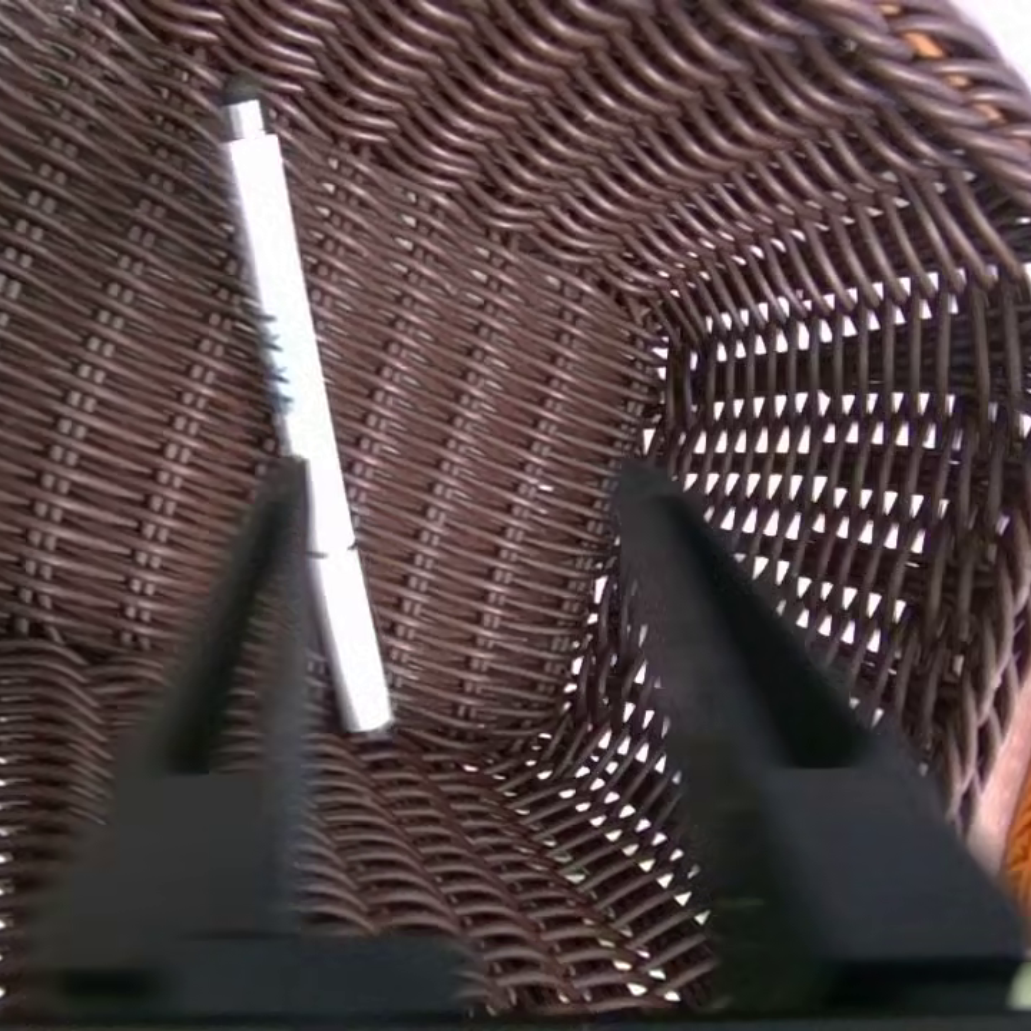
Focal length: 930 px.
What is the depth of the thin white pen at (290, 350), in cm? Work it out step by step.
Actual span ~ 14.2 cm
Endpoints: (241, 102), (367, 733)
Span in pixels = sqrt((367 - 241)**2 + (733 - 102)**2) = 643 px
Depth = focal length * actual span / span in pixels = 930 * 14.2 / 643 = 20.5 cm
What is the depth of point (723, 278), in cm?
23.8
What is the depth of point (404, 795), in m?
0.20
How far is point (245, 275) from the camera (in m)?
0.20
